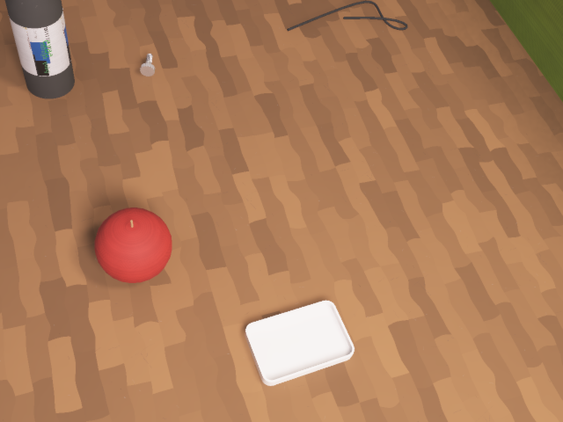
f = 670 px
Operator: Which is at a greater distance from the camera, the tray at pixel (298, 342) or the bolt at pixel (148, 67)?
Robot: I think the bolt.
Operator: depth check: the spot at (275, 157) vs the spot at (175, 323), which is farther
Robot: It's the spot at (275, 157).
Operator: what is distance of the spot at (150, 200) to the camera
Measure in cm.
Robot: Somewhere near 78.7 cm.
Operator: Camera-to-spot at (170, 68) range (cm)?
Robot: About 91.0 cm.
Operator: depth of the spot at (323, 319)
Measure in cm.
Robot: Estimated at 72.7 cm.
